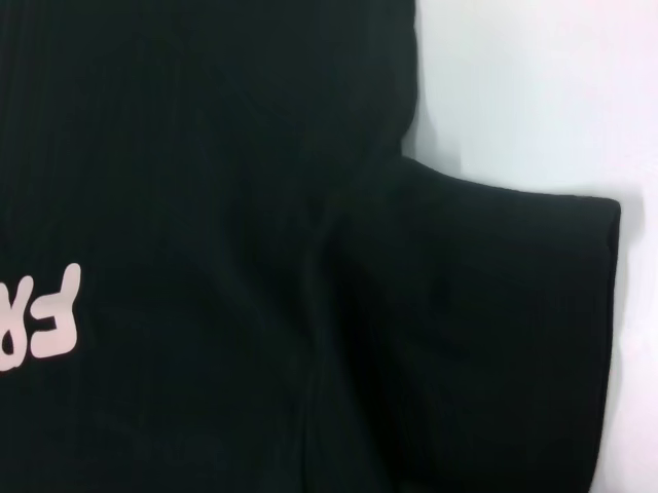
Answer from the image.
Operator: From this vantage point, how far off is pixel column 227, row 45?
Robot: 30.9 cm
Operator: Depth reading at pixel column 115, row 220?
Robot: 31.7 cm
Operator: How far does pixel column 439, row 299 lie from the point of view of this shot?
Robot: 22.0 cm
